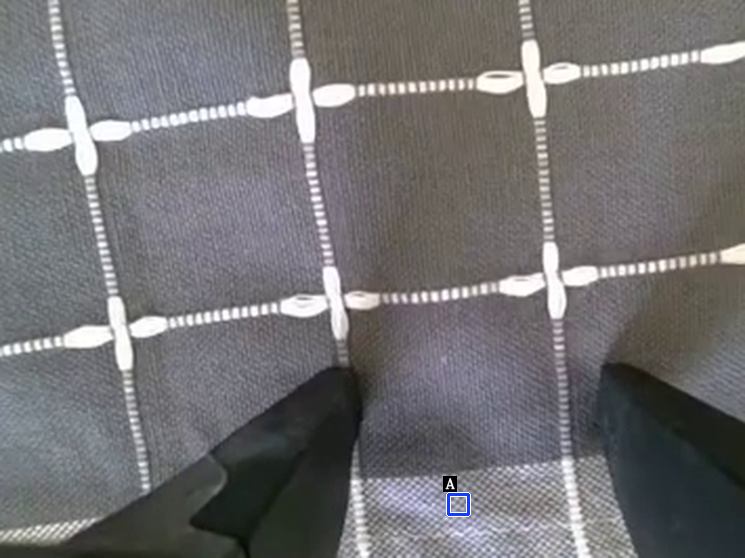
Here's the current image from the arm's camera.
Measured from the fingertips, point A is 1.6cm away.
